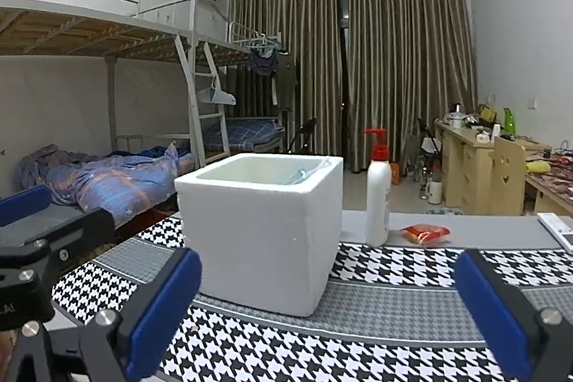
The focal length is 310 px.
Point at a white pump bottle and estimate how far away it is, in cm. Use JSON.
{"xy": [377, 192], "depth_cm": 50.2}
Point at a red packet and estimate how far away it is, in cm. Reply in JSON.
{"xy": [427, 234], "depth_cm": 51.4}
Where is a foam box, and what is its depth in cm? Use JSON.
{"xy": [259, 232], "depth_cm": 32.4}
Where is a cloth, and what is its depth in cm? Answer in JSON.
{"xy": [353, 363], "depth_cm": 26.5}
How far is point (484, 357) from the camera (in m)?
0.25
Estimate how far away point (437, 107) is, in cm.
374.9
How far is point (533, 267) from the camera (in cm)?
40.3
